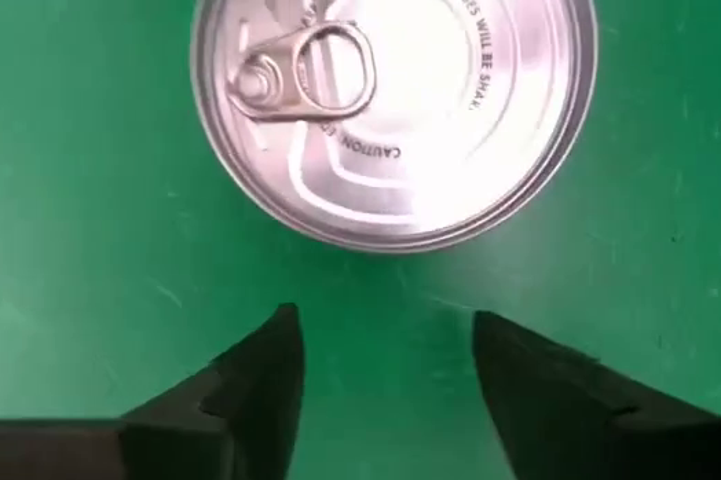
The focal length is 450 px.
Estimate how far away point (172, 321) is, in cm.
12.8
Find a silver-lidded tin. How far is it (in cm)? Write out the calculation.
Location: (394, 109)
Edges: (205, 126), (579, 126)
Span in pixels = 579 - 205 = 374 px
Real span ~ 10.5 cm
Depth = focal length * real span / span in pixels = 450 * 10.5 / 374 = 12.6 cm
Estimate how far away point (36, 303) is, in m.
0.13
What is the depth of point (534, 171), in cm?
12.2
